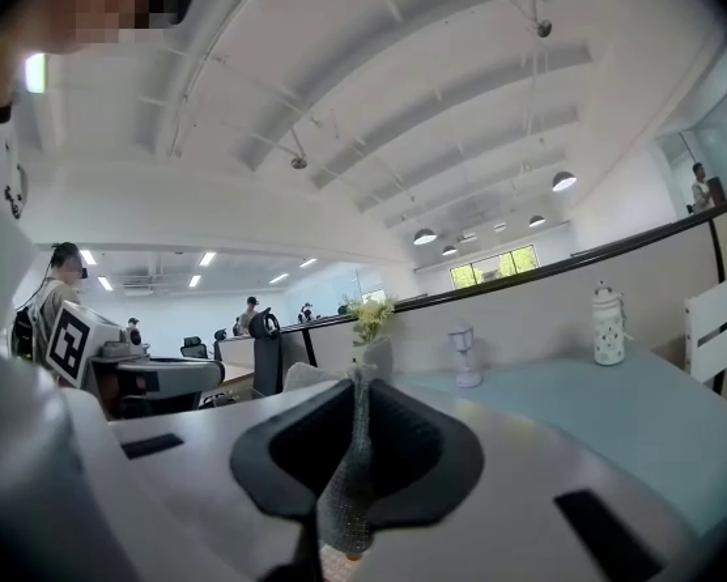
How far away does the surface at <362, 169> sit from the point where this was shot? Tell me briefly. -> 3.53 m.
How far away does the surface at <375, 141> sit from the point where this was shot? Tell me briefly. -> 2.86 m.
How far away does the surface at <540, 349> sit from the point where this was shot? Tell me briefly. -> 0.46 m.
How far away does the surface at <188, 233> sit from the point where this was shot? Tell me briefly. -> 1.85 m.
